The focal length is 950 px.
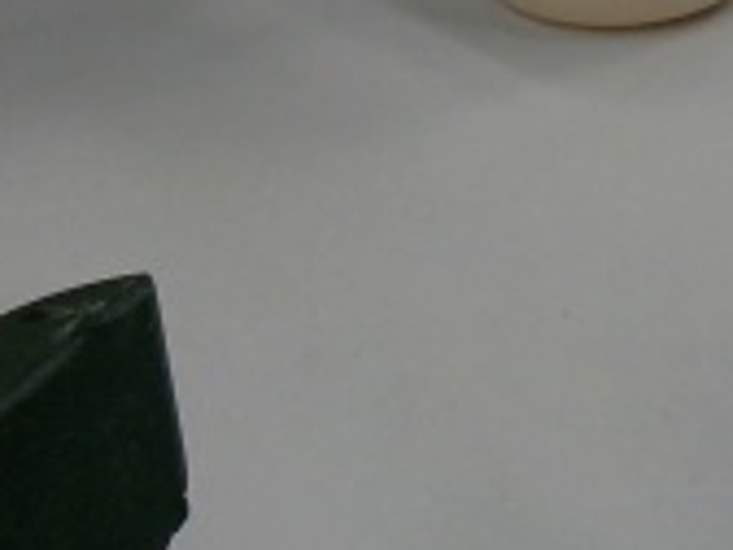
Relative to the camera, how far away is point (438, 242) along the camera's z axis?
23.4 cm

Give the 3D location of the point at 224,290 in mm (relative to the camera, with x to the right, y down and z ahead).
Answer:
(-31, 4, 234)

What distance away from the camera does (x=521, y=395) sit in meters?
0.188

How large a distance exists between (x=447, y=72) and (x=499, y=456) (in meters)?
0.163

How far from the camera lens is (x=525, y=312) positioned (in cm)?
20.7

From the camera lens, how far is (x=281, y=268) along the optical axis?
23.8 centimetres

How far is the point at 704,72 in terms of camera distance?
280 millimetres

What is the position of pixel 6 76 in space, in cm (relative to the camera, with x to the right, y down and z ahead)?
(-11.5, -6.5, 35.1)

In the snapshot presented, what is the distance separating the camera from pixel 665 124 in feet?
0.851

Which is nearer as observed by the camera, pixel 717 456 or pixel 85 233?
pixel 717 456

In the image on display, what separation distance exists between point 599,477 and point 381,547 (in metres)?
0.041

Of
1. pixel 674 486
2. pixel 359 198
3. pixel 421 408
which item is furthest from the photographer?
pixel 359 198

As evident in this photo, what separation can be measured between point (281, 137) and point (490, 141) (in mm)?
62

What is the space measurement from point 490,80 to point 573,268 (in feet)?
0.326

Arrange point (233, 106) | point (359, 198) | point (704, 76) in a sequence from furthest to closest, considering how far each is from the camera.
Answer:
1. point (233, 106)
2. point (704, 76)
3. point (359, 198)

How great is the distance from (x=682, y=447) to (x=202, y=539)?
88 mm

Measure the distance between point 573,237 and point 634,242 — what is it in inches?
0.59

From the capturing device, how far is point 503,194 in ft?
0.806

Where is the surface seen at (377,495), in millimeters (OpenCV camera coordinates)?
(2, 40, 175)

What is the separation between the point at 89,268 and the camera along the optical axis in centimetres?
25.2

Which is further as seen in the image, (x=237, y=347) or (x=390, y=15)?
(x=390, y=15)

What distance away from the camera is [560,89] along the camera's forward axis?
0.933 ft
